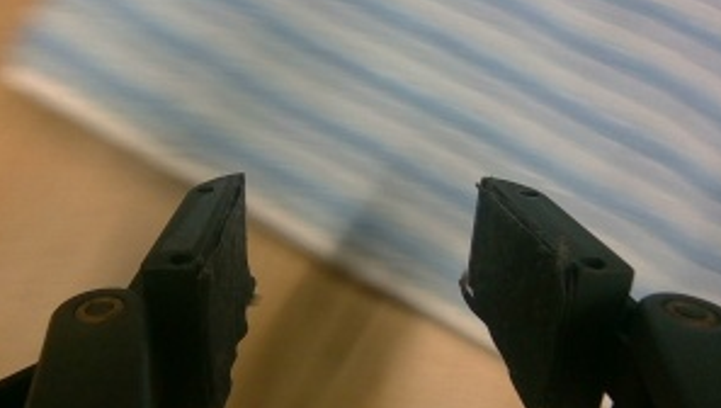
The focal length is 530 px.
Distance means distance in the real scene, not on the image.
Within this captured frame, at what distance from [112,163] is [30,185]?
0.03 meters

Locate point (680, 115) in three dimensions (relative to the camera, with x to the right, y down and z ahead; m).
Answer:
(0.095, -0.026, 0.165)

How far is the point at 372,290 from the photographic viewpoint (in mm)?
154

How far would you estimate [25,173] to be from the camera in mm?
151

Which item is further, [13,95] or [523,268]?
[13,95]

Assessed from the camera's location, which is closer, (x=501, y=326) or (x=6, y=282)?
(x=501, y=326)

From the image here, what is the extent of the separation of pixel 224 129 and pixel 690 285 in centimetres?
14.4

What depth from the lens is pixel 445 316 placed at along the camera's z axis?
0.15 metres

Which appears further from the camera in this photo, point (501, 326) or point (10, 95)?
point (10, 95)

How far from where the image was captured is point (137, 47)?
15.8 centimetres

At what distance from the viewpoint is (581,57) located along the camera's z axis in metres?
0.17

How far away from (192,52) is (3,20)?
0.06m

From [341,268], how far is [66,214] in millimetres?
84

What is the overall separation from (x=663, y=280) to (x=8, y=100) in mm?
204

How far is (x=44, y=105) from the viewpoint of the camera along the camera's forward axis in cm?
15.4

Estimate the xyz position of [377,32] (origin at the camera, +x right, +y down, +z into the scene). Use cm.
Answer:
(0.5, -5.3, 16.3)

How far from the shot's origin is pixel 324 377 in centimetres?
15.0

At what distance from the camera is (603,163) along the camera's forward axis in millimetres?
162

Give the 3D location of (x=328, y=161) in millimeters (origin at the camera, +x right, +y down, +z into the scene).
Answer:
(-10, -13, 157)

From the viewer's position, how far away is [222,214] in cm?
8.6

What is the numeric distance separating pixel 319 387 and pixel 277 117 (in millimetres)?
80
